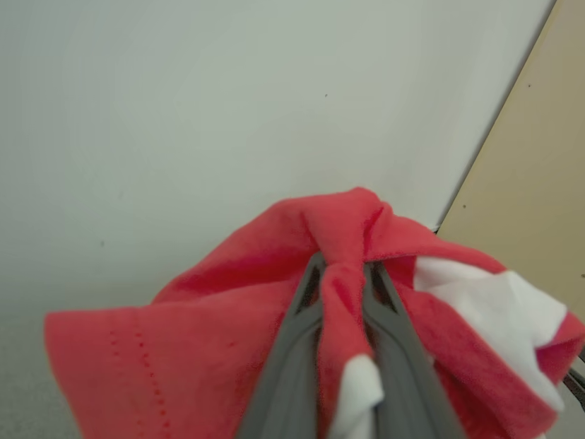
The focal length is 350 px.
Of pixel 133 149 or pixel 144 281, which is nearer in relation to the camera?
pixel 133 149

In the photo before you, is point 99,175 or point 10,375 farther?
point 99,175

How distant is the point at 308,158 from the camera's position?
0.69 metres

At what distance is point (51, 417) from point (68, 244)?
31.6 centimetres

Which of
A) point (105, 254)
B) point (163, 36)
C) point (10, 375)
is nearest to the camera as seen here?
point (10, 375)

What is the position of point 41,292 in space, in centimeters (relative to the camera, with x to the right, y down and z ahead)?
(-37.0, 10.8, 54.9)

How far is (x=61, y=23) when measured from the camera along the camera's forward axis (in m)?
0.40

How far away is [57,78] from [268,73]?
0.904 ft

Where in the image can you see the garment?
[166, 360]

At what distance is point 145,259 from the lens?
0.62m

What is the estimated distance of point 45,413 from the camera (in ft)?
0.91

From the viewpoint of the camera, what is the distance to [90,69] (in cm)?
43.3

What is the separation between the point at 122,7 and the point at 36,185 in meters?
0.25

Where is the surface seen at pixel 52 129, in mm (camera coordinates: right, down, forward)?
(-290, -110, 446)

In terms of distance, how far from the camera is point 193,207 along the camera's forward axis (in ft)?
2.03

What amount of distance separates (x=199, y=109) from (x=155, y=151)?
89mm

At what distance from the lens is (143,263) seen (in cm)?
62.4

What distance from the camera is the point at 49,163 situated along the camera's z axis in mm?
464
